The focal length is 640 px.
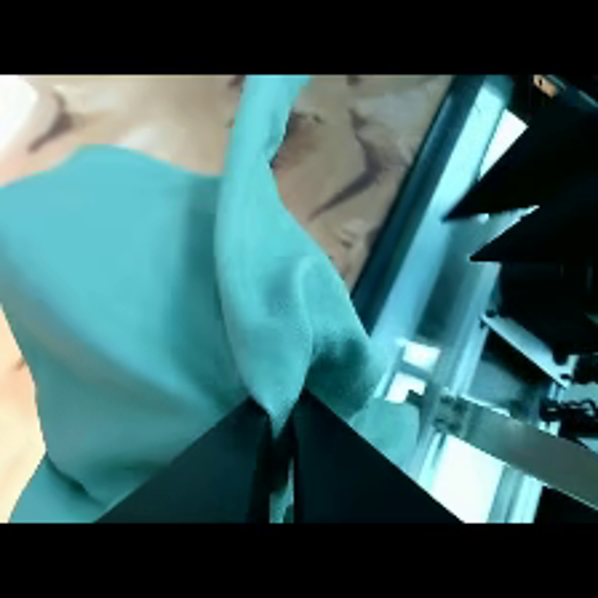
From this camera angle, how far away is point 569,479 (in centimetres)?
44.7

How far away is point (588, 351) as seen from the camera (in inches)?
25.54

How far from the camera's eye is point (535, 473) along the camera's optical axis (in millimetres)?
471

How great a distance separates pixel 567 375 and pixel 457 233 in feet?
0.64

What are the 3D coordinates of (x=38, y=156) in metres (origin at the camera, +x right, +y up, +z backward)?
(-0.175, 0.112, -0.466)

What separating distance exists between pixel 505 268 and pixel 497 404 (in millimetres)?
140

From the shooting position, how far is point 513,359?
2.214 feet

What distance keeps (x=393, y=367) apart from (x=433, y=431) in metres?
0.07

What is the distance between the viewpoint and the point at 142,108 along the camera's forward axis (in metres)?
0.52

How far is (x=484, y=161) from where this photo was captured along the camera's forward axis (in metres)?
0.71

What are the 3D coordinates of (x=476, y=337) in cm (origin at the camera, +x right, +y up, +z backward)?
(19.4, -2.8, -63.1)

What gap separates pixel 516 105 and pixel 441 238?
0.760 ft

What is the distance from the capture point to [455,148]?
688 millimetres

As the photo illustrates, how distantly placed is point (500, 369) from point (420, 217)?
0.18 meters

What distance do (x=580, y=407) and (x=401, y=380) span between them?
211 millimetres

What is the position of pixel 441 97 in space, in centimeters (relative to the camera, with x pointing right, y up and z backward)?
(17.9, 23.4, -70.5)

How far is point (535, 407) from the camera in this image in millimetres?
677

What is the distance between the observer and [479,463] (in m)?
0.63
